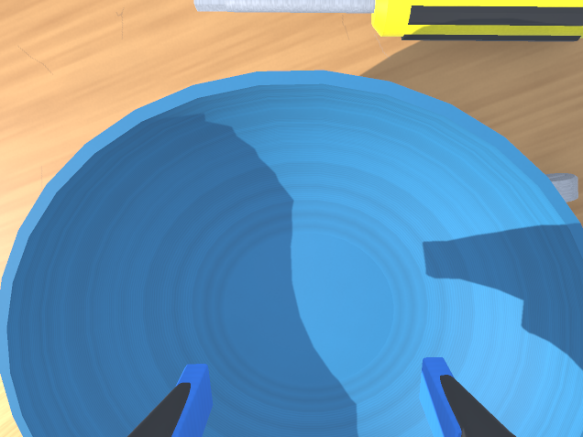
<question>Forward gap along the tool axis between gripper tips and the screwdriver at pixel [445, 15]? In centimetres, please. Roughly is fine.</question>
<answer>approximately 3 centimetres</answer>
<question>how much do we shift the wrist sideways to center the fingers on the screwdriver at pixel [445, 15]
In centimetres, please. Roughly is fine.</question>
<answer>4 centimetres right</answer>
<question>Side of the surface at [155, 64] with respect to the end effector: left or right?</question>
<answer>left</answer>
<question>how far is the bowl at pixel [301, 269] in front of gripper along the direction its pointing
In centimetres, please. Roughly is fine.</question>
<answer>approximately 5 centimetres</answer>
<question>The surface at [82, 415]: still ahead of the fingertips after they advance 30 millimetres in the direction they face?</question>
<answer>no</answer>
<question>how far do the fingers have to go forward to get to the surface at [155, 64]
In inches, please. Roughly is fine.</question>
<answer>approximately 2 inches</answer>
